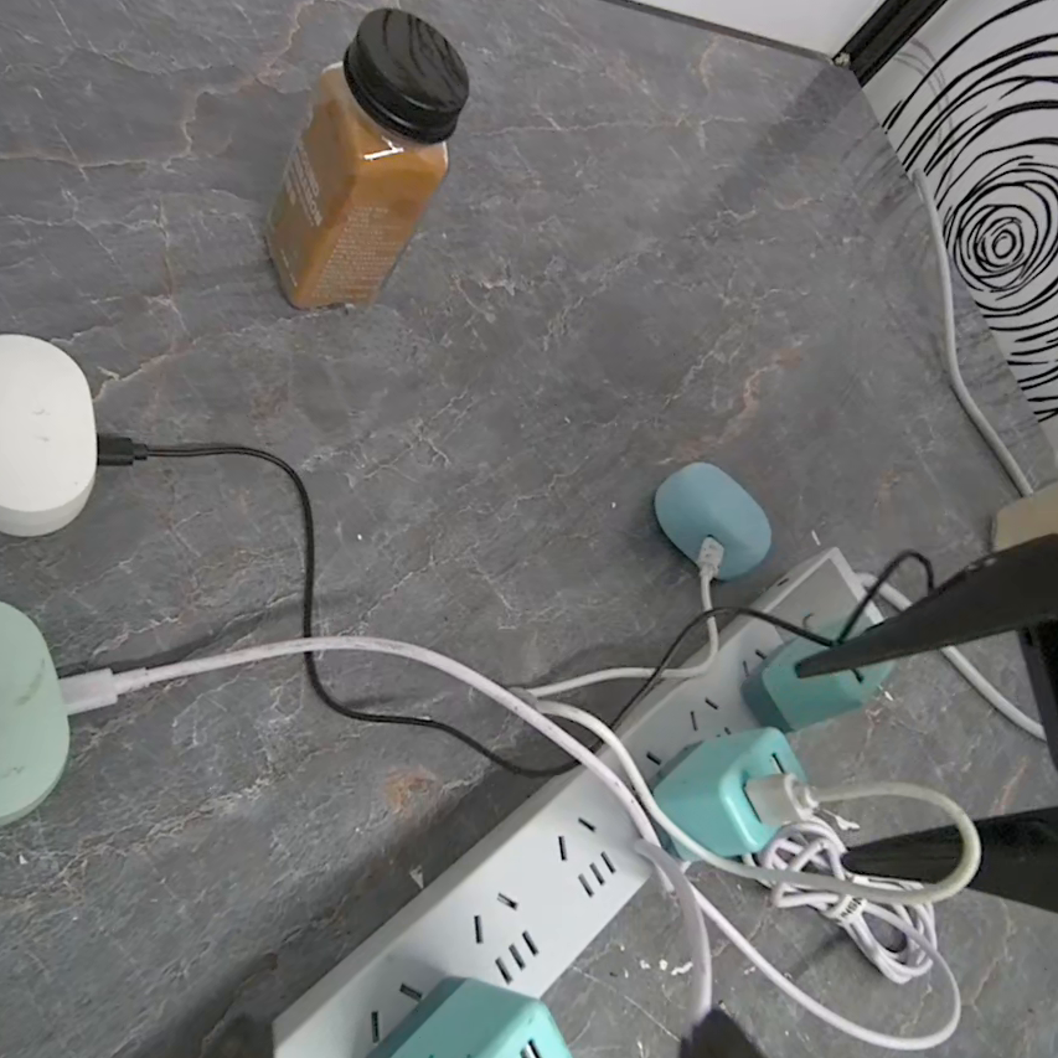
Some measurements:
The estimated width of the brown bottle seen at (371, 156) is 5 cm.
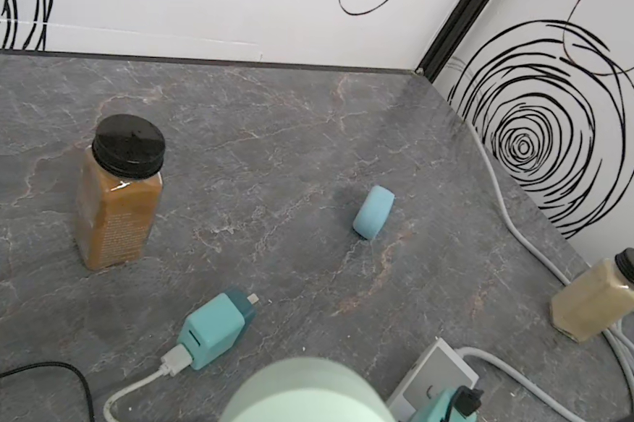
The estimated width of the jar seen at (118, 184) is 5 cm.
